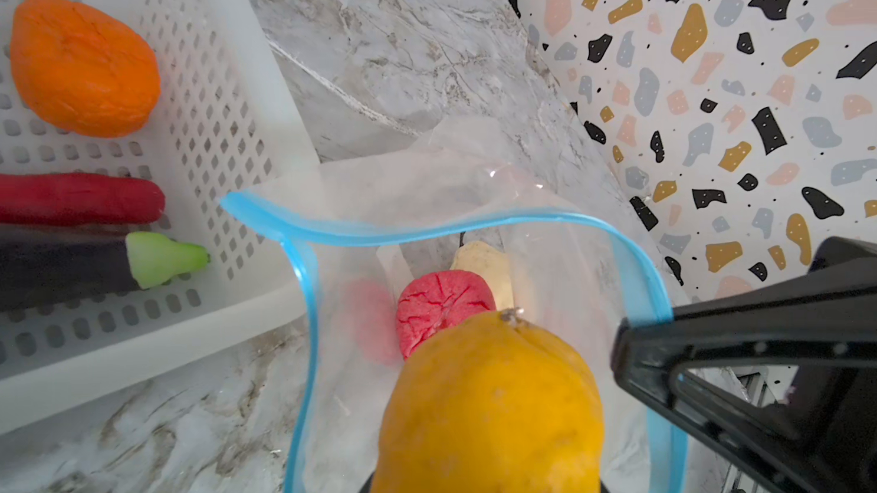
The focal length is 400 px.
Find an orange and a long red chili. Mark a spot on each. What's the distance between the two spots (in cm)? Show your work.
Orange: at (83, 65), depth ~ 19.8 cm
Long red chili: at (79, 197), depth ~ 20.3 cm
Gap across the image ~ 6.2 cm
Depth gap = 20.3 - 19.8 = 0.5 cm
Distance = sqrt(gap across the image**2 + depth gap**2) = sqrt(6.2**2 + 0.5**2) = 6.2 cm
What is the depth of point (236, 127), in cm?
20.6
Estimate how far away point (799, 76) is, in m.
0.485
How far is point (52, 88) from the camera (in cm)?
19.3
